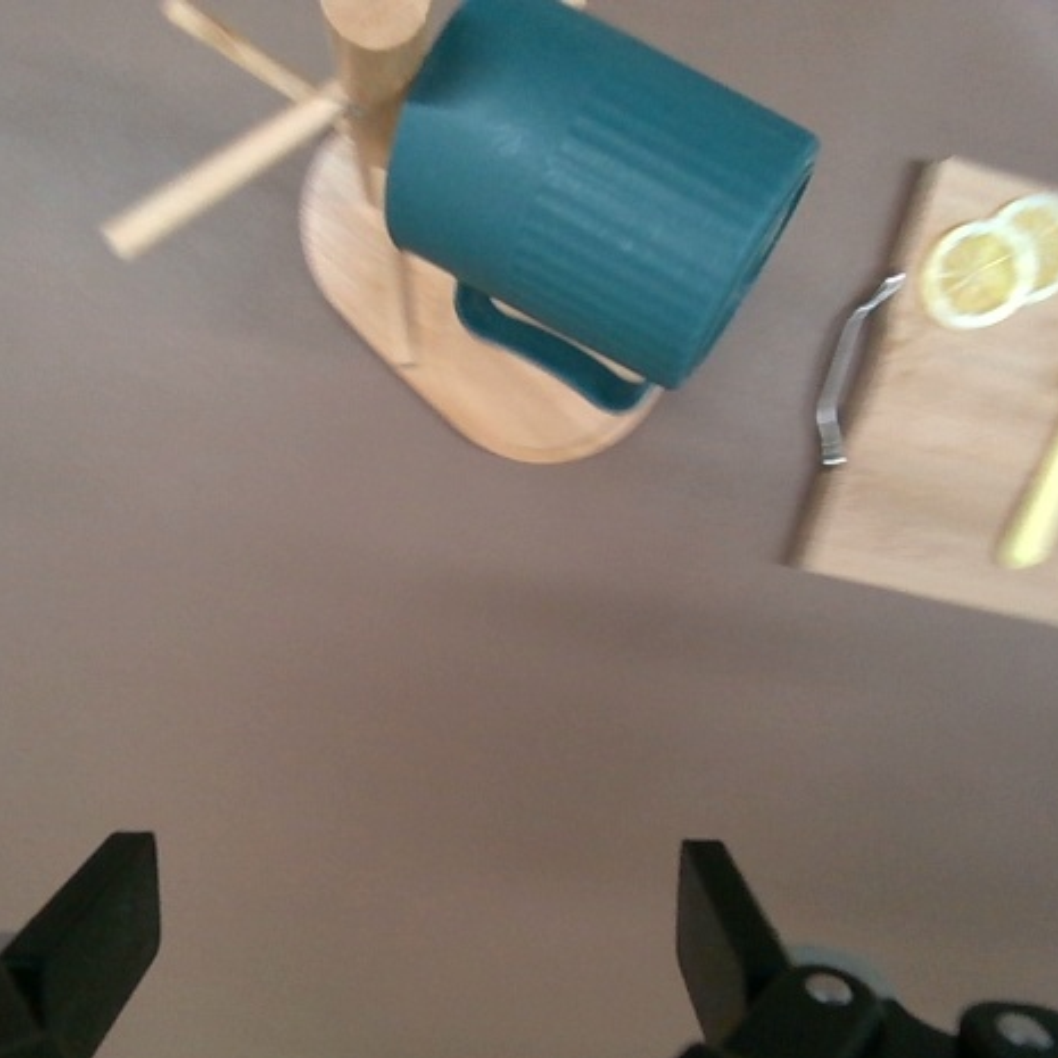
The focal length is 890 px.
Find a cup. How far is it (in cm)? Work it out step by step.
Pixel: (601, 194)
Opposite edges: (406, 103), (746, 292)
Span in pixels = sqrt((746 - 406)^2 + (292 - 103)^2) = 389 px
Real span: about 9.8 cm
Distance = focal length * real span / span in pixels = 890 * 9.8 / 389 = 22.4 cm
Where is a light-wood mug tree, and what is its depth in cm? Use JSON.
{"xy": [510, 408], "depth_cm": 49.6}
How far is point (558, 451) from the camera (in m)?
0.50
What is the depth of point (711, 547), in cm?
53.8
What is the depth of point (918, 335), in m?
0.50
